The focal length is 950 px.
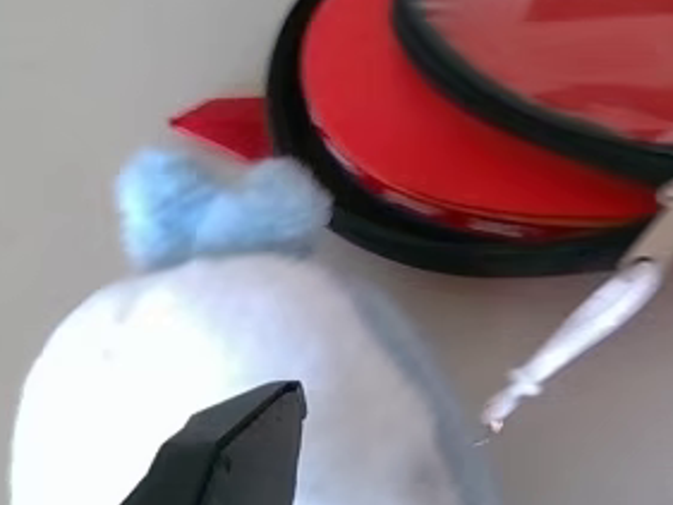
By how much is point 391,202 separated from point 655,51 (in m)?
0.083

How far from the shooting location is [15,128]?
0.294 meters

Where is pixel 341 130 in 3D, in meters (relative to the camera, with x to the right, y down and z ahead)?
(0.002, -0.030, 0.244)

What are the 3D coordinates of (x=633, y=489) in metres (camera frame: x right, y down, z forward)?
(0.064, 0.051, 0.195)

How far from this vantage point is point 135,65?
0.308 m

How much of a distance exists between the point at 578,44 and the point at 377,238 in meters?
0.077

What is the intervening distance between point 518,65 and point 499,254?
5.5cm

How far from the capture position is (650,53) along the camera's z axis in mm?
249

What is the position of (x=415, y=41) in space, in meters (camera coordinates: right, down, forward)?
(0.021, -0.054, 0.251)

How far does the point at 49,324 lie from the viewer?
9.70 inches

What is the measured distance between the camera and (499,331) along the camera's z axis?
22.7 cm

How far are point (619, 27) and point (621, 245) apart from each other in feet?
0.241

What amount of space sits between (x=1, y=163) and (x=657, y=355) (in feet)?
0.612

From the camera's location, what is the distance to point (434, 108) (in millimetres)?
244

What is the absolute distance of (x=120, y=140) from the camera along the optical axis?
28.7 centimetres

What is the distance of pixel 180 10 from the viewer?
32.5 cm

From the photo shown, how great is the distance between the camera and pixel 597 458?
20.1 centimetres

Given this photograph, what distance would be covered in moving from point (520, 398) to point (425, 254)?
0.144ft
